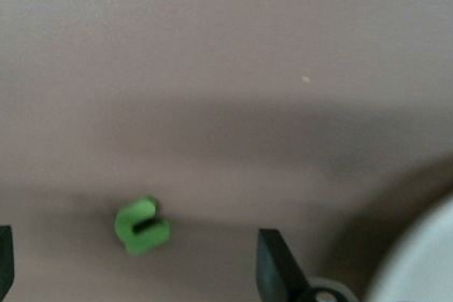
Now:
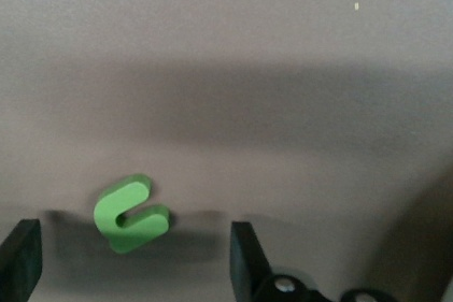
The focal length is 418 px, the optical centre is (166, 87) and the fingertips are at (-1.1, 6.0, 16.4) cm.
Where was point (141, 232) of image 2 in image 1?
[150, 239]
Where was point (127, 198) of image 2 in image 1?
[139, 212]
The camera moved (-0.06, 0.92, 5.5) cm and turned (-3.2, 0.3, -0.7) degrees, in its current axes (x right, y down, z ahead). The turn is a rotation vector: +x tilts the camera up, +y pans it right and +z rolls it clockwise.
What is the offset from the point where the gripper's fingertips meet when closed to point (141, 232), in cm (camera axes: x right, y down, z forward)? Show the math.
Match in image 1: (150, 239)
Lens distortion: small
Corrected for the turn = (150, 239) rotated by (3.2, -0.3, 0.7) degrees = (146, 213)
Disparity in y = 213 - 232 = -19 px
Pixels from centre = 213 - 87 = 126 px
Depth = (focal length · move down - pixels from centre · move ahead) / disparity = (418 · 0.92 - 126 · 5.5) / (-19) = (384.56 - 693) / (-19) = -308.44 / (-19) = 16.2 cm
Right of the camera = (x - centre x) · depth / focal length = (141 - 166) · 16.2 / 418 = -1.0 cm
Down from the camera = (y - centre y) · depth / focal length = (232 - 87) · 16.2 / 418 = 5.6 cm
Offset = (right, down, depth) - fingertips = (-1.0, 5.6, 16.2) - (-1.1, 6.0, 16.4) = (0.1, -0.4, -0.2) cm
Would closing now pinch that exact spot? yes
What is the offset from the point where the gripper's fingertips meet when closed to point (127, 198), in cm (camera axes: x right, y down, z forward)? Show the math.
Match in image 1: (139, 212)
Lens distortion: small
Corrected for the turn = (139, 212) rotated by (3.2, -0.3, 0.7) degrees = (136, 187)
Disparity in y = 187 - 198 = -11 px
Pixels from centre = 187 - 87 = 100 px
Depth = (focal length · move down - pixels from centre · move ahead) / disparity = (418 · 0.92 - 100 · 5.5) / (-11) = (384.56 - 550) / (-11) = -165.44 / (-11) = 15.0 cm
Right of the camera = (x - centre x) · depth / focal length = (127 - 166) · 15.0 / 418 = -1.4 cm
Down from the camera = (y - centre y) · depth / focal length = (198 - 87) · 15.0 / 418 = 4.0 cm
Offset = (right, down, depth) - fingertips = (-1.4, 4.0, 15.0) - (-1.1, 6.0, 16.4) = (-0.3, -2.0, -1.4) cm
Would closing now pinch that exact spot? no
